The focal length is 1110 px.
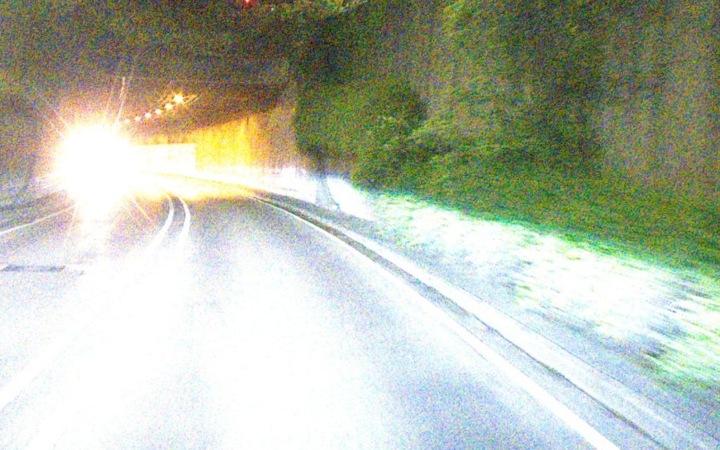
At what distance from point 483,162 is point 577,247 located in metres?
4.34

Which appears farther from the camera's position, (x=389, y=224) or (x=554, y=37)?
(x=389, y=224)

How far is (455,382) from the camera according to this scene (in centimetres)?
794

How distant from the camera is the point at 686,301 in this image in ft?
24.1

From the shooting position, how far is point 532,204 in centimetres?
1223

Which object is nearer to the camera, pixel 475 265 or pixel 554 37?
pixel 475 265

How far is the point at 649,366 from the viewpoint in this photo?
7993 mm

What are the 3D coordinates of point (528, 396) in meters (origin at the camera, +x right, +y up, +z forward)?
(1.11, -1.08, 7.43)

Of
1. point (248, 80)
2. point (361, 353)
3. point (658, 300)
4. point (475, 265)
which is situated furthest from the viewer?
point (248, 80)

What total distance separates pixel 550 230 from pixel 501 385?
3.21m

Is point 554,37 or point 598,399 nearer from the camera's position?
point 598,399

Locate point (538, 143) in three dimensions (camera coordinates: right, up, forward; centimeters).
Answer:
(229, 101, 1430)

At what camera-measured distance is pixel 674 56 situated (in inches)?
458

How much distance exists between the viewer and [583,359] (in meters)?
8.31

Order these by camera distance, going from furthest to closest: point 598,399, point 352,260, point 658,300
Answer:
1. point 352,260
2. point 658,300
3. point 598,399

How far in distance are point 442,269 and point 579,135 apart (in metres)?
2.77

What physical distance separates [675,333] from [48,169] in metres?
34.1

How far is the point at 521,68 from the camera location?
17769 mm

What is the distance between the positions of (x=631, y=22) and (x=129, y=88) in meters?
46.6

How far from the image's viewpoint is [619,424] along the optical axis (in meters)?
6.80

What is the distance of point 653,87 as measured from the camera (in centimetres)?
1217

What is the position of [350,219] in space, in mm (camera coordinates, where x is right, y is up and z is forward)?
(-239, 149, 28284)

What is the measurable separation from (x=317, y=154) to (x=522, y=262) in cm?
2553
